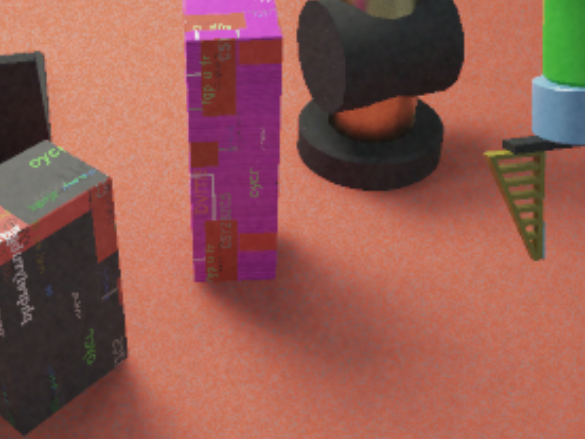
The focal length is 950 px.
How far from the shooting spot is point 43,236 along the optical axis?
1.824 feet

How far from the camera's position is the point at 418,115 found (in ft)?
2.904

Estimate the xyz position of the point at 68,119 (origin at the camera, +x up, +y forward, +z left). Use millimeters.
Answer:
(99, 926, 222)

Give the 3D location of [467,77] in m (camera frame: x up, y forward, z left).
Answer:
(0.148, 1.010, -0.179)

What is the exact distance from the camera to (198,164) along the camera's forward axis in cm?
67.9

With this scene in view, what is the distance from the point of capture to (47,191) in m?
0.568

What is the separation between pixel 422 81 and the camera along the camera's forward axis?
812mm

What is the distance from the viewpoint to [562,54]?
56.5 centimetres

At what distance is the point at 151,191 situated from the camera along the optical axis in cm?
83.9

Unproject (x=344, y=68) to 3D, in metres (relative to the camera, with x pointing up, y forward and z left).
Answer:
(0.122, 0.773, -0.042)

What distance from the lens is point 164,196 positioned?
83.5 cm

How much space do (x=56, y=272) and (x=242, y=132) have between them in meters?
0.170

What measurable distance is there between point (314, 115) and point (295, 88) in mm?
114

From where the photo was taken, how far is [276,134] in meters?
0.671
